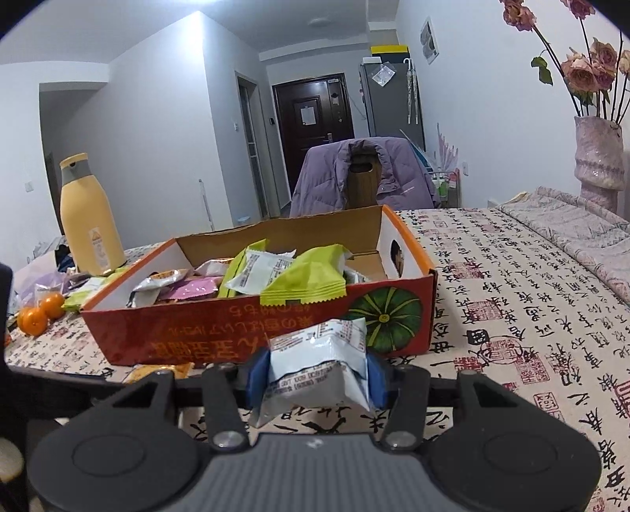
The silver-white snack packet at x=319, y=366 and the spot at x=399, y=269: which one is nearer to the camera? Comparing the silver-white snack packet at x=319, y=366 and the spot at x=399, y=269, the smaller distance from the camera belongs to the silver-white snack packet at x=319, y=366.
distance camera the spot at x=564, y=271 Seen from the camera, the spot at x=564, y=271 lies at a depth of 28.3 centimeters.
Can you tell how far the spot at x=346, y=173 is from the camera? In this image, the depth of the spot at x=346, y=173 is roughly 110.5 centimeters.
